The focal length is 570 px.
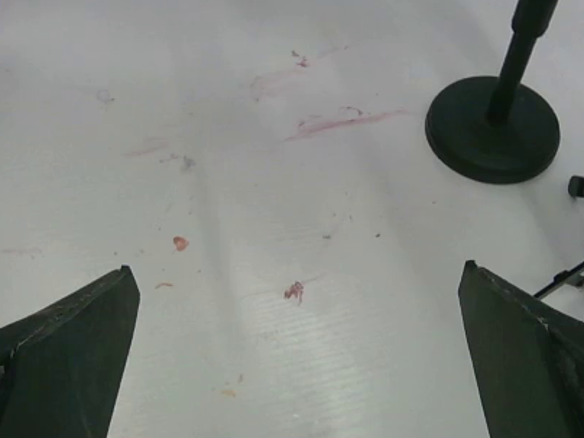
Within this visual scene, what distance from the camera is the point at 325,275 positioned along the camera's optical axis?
40.4cm

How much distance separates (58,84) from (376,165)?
0.955 ft

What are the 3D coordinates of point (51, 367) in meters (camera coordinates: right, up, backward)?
(-0.044, -0.027, -0.105)

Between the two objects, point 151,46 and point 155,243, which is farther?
point 151,46

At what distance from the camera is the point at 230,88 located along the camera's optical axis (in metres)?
0.50

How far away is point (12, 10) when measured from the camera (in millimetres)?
568

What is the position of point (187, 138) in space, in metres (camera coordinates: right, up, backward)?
(-0.086, 0.067, -0.475)

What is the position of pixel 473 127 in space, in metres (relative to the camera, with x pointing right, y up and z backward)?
(0.148, 0.074, -0.456)

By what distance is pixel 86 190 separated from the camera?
44.8 cm

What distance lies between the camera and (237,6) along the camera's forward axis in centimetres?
56.7

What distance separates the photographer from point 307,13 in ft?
1.83

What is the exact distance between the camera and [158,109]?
0.49 meters

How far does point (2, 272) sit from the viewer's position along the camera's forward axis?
0.41 meters

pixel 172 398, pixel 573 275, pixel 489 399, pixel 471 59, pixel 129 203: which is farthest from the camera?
pixel 471 59

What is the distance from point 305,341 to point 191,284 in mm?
91

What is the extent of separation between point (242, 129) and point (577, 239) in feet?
0.92

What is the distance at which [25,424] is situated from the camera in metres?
0.10

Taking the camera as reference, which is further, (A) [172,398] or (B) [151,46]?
(B) [151,46]

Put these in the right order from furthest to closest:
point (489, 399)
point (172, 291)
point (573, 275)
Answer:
point (172, 291) → point (573, 275) → point (489, 399)

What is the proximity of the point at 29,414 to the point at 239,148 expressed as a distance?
1.252 ft

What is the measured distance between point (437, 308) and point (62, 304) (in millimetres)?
310

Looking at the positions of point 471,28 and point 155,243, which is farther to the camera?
point 471,28

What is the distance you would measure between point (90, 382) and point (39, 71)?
47.0 cm
